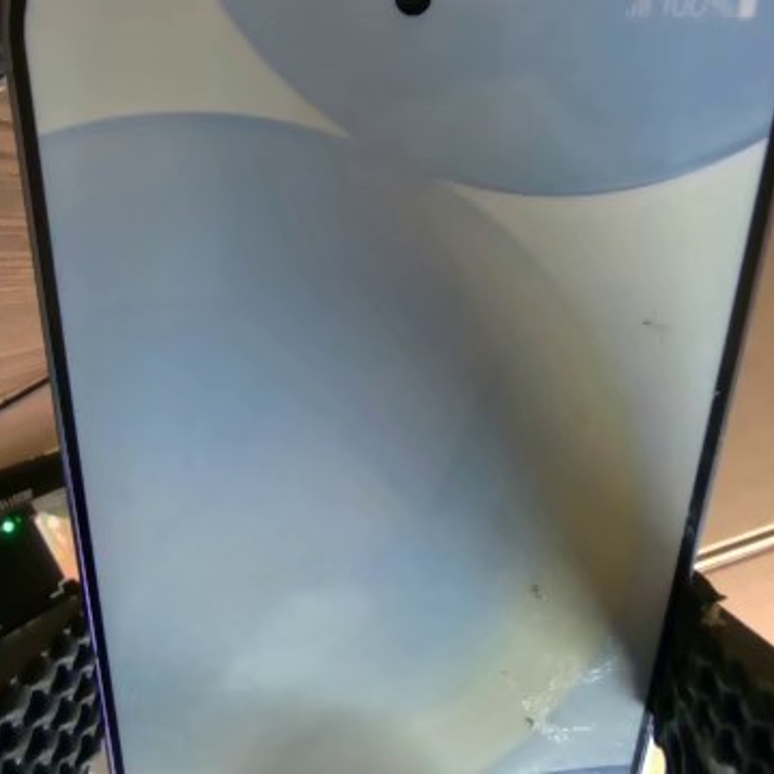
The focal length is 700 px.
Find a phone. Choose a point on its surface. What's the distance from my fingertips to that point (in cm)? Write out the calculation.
Where the fingertips would meet: pixel (345, 635), depth: about 9.5 cm
Phone: pixel (400, 207), depth: about 7.0 cm
Ahead = object depth - fingertip depth = 7.0 - 9.5 = -2.5 cm
Right of the fingertips: about 0.6 cm
Down from the fingertips: about -5.2 cm
Distance = sqrt(ahead^2 + right^2 + down^2) = sqrt((-2.5)^2 + 0.6^2 + (-5.2)^2) = 5.8 cm
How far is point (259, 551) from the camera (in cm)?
8.4
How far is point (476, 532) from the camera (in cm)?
8.3
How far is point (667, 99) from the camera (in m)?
0.066
